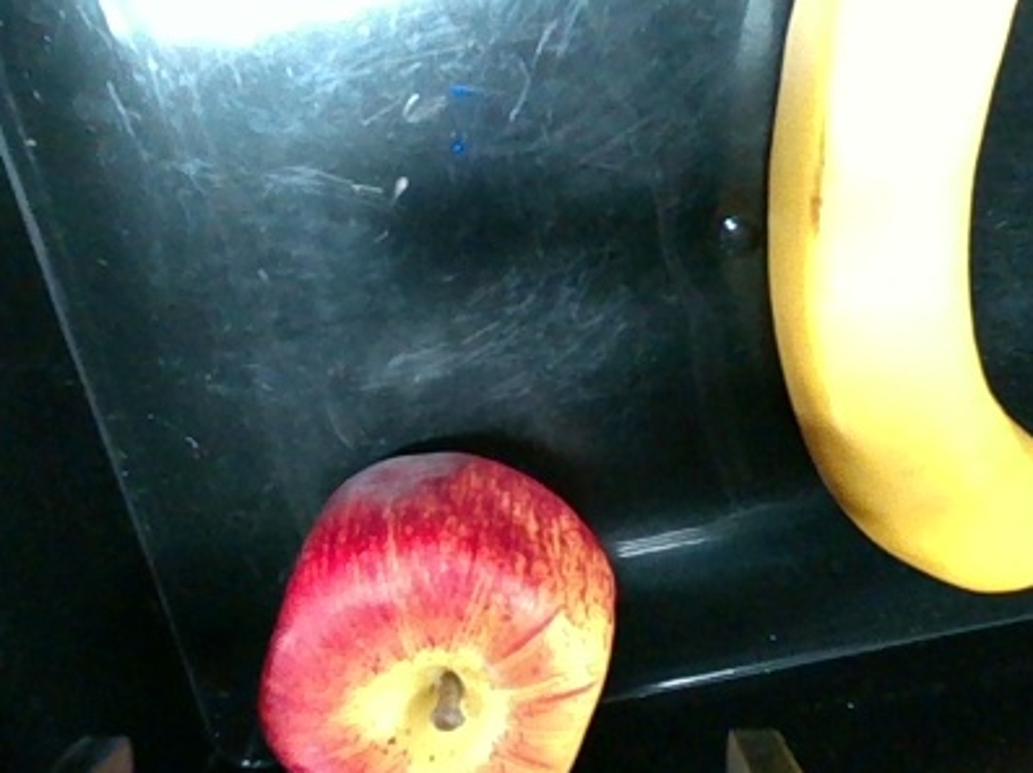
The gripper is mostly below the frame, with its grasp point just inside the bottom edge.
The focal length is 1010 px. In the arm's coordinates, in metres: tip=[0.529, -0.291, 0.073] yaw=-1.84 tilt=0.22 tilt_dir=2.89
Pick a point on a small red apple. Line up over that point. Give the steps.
Small red apple: pixel (441, 646)
Where the gripper would land: (442, 684)
Error right in the picture ≈ 0.001 m
Error up in the picture ≈ 0.009 m
Picture right, in the arm's axes = (cos(yaw), sin(yaw)) = (cos(-1.84), sin(-1.84)) = (-0.266, -0.964)
Picture up, in the arm's axes = (-sin(yaw), cos(yaw)) = (0.964, -0.266)
Move = error right × picture right + error up × picture up = 0.001 × (-0.266, -0.964) + 0.009 × (0.964, -0.266) = (0.008, -0.003) m
New position = tip + move = (0.529, -0.291) + (0.008, -0.003) = (0.537, -0.294) m
Length of the move = √(0.008² + (-0.003)²) = 0.009 m
Lined up to begin with (within 0.02 m)? 0.009 < 0.02, so yes
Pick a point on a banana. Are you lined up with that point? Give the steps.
Banana: pixel (909, 209)
Where the gripper would land: (442, 684)
Error right in the picture ≈ 0.087 m
Error up in the picture ≈ 0.080 m
Picture right, in the arm's axes = (cos(yaw), sin(yaw)) = (cos(-1.84), sin(-1.84)) = (-0.266, -0.964)
Picture up, in the arm's axes = (-sin(yaw), cos(yaw)) = (0.964, -0.266)
Move = error right × picture right + error up × picture up = 0.087 × (-0.266, -0.964) + 0.080 × (0.964, -0.266) = (0.054, -0.105) m
New position = tip + move = (0.529, -0.291) + (0.054, -0.105) = (0.583, -0.396) m
Length of the move = √(0.054² + (-0.105)²) = 0.118 m
Lined up (within 0.02 m)? 0.118 ≥ 0.02, so no
